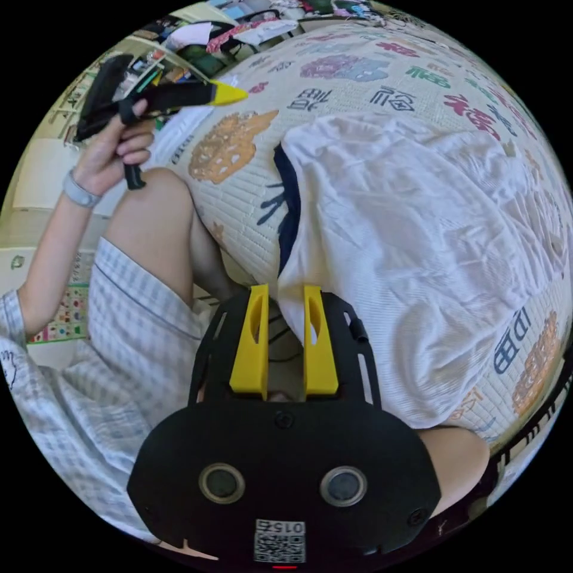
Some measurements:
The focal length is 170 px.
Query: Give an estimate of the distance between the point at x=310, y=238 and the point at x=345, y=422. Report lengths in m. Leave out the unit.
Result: 0.145
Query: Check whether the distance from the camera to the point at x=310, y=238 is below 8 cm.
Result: No.
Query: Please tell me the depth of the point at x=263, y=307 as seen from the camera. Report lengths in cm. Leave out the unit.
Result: 9.7
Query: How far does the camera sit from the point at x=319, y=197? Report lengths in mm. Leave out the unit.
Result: 152
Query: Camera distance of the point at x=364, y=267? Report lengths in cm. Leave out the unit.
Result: 13.2
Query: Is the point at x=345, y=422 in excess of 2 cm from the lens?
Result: Yes.
